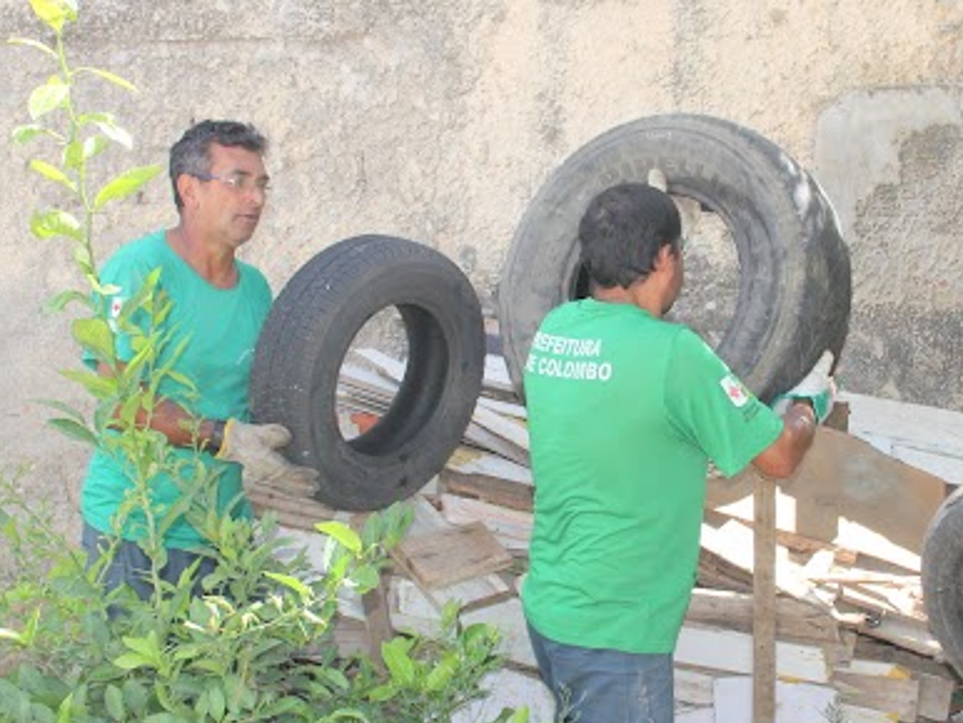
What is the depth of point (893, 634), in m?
4.84
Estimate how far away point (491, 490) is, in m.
5.35
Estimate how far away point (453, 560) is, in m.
4.94
